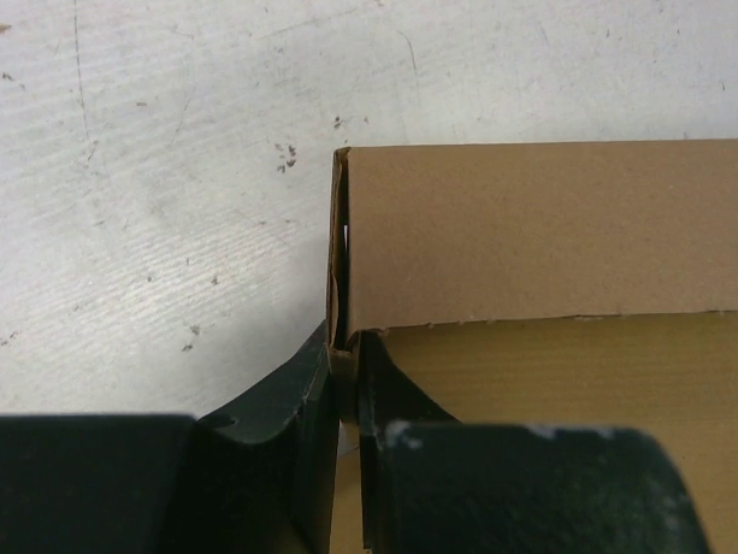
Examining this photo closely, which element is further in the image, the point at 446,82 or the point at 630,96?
the point at 630,96

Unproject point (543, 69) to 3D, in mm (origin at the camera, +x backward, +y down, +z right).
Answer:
(-219, -96, 81)

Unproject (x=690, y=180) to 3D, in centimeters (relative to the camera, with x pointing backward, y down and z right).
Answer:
(-11.3, -2.3, 7.7)

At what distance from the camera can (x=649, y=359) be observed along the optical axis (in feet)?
0.59

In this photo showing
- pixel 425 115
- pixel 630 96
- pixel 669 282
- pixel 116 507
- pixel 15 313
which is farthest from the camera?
pixel 630 96

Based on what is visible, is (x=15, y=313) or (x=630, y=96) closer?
(x=15, y=313)

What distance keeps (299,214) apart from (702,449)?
0.589ft

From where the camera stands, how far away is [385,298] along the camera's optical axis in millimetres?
102

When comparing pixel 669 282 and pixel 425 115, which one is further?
pixel 425 115

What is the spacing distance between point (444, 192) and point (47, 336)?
0.15 meters

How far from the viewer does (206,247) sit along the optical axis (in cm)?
17.8

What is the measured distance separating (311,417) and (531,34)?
0.702 ft

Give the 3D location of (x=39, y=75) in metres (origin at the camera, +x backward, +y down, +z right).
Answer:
(-0.169, -0.073, -0.119)

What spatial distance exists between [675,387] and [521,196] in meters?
0.12

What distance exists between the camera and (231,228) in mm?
181

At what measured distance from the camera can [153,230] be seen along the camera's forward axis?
174 mm

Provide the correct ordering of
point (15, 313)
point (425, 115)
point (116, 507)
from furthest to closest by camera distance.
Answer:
point (425, 115)
point (15, 313)
point (116, 507)

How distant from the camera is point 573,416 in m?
0.18

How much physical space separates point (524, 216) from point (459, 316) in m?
0.03

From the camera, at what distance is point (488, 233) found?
0.354 ft

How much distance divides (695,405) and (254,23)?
0.23 m

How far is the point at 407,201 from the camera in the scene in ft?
0.38

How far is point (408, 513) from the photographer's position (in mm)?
30
